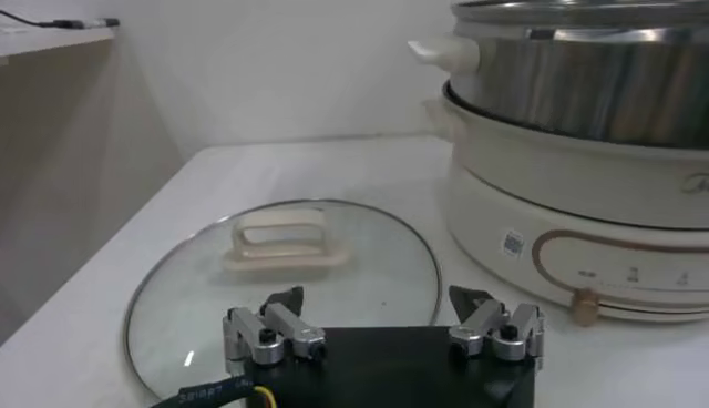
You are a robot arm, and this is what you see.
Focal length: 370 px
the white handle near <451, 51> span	4.9 centimetres
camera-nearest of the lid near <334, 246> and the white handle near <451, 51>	the white handle
